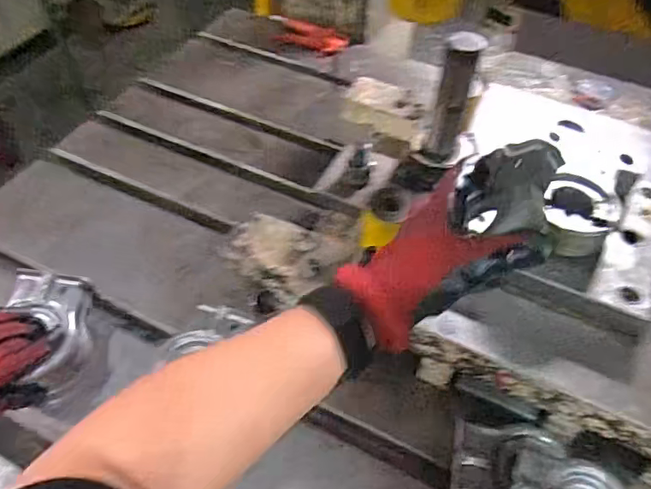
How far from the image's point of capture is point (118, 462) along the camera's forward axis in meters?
0.271

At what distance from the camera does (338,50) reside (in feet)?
3.296

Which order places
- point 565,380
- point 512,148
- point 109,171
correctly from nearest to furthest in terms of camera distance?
point 512,148
point 565,380
point 109,171

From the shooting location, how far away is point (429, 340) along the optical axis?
534mm

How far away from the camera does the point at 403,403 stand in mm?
591

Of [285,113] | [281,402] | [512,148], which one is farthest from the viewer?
[285,113]

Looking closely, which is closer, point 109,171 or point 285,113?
point 109,171

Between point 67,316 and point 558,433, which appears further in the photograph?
point 67,316

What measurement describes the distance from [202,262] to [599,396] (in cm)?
45.6

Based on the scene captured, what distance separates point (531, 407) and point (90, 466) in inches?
16.74

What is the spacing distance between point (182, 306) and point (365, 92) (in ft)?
1.303

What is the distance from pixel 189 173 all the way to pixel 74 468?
1.941ft

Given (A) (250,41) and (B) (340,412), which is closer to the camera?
(B) (340,412)

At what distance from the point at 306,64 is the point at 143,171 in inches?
15.42

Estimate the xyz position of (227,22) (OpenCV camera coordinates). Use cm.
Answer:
(-19.6, -44.2, 108.4)

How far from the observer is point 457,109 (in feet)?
1.894

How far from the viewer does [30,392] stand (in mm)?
564

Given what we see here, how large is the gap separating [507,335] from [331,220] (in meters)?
0.257

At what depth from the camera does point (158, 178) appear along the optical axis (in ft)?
2.611

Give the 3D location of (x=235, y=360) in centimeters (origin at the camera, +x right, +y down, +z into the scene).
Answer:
(-5.0, 6.5, 30.4)

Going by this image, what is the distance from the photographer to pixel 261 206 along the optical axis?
759mm

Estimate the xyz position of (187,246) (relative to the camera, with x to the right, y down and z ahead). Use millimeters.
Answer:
(-173, 3, 681)

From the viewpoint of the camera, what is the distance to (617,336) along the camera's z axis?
53.0 centimetres
